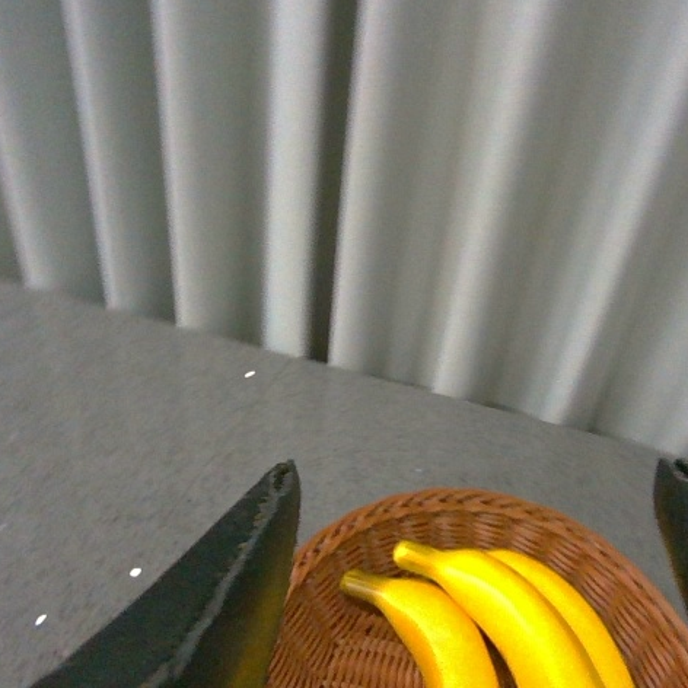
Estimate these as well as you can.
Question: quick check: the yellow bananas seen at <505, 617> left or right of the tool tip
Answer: right

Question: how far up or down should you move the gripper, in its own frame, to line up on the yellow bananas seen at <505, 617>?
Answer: down by 0.228 meters

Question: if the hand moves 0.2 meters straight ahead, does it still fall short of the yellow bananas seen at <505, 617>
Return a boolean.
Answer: false

